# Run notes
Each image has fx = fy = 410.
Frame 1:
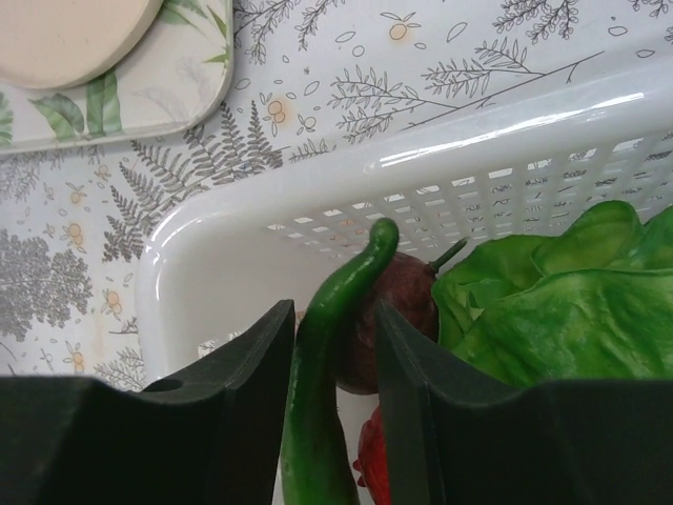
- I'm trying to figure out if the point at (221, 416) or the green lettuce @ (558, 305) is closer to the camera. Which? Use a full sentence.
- Of the point at (221, 416) and the green lettuce @ (558, 305), nearest the camera position is the point at (221, 416).
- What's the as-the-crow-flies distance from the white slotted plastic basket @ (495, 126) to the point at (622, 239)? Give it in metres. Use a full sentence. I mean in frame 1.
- The point at (622, 239) lies at a distance from the white slotted plastic basket @ (495, 126) of about 0.055 m.
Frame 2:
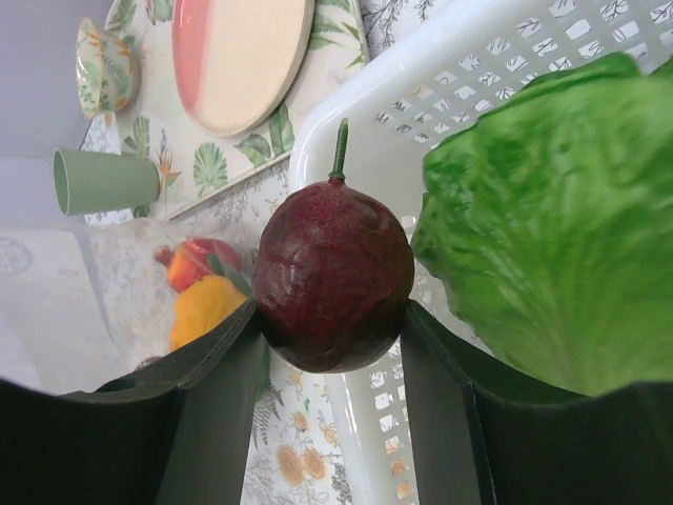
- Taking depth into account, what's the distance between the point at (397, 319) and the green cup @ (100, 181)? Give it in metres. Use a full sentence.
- The distance of the point at (397, 319) from the green cup @ (100, 181) is about 0.465 m.
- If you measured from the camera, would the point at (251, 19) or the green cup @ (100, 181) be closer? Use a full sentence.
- Weighing the point at (251, 19) against the green cup @ (100, 181) for camera distance, the nearer is the point at (251, 19).
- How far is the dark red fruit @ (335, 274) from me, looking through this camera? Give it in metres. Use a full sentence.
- The depth at the dark red fruit @ (335, 274) is 0.120 m.
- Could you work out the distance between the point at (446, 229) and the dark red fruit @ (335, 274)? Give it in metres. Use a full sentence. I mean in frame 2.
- A straight line from the point at (446, 229) to the dark red fruit @ (335, 274) would be 0.036 m long.
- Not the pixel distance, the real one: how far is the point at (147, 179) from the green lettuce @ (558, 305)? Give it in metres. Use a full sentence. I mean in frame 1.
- The vector from the point at (147, 179) to the green lettuce @ (558, 305) has a length of 0.257 m.
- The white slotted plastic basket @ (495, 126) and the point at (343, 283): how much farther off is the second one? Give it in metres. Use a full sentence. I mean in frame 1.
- Compared with the white slotted plastic basket @ (495, 126), the point at (343, 283) is farther from the lens by 0.033 m.
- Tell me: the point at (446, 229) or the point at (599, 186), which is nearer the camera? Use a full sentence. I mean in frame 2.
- Between the point at (446, 229) and the point at (599, 186), the one closer to the camera is the point at (599, 186).
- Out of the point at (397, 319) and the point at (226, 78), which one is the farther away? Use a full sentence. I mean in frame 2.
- Of the pair the point at (397, 319) and the point at (226, 78), the one farther out is the point at (226, 78).
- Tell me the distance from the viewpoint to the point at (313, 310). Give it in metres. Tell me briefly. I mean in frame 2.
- The point at (313, 310) sits 0.120 m from the camera.
